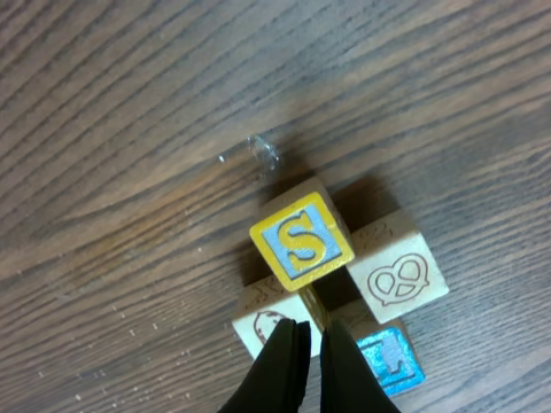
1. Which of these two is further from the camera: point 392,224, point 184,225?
point 184,225
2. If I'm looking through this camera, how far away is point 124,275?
7.2 inches
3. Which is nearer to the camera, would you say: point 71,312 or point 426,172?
point 426,172
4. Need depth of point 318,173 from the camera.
6.3 inches
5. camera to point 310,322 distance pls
5.7 inches
